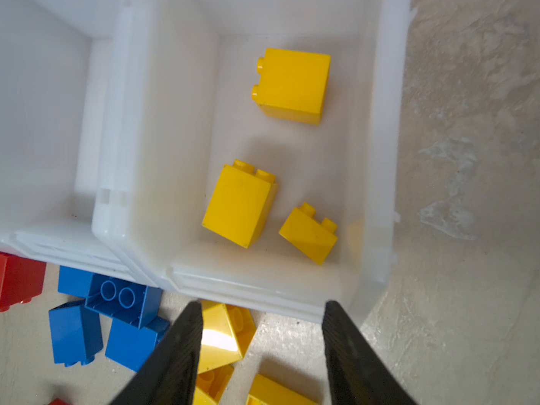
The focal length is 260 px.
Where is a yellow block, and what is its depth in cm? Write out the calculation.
Location: (288, 94)
Endpoints: (260, 79), (325, 90)
Size in the image = sqrt((325 - 260)^2 + (90 - 79)^2) = 66 px
Physical size ≈ 3.9 cm
Depth = focal length * physical size / size in the image = 260 * 3.9 / 66 = 15.4 cm
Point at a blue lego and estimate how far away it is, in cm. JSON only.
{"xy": [73, 321], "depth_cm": 20.3}
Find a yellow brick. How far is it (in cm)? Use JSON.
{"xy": [245, 191], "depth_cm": 15.2}
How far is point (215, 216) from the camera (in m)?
0.155
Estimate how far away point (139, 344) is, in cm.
18.8
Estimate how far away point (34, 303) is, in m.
0.231
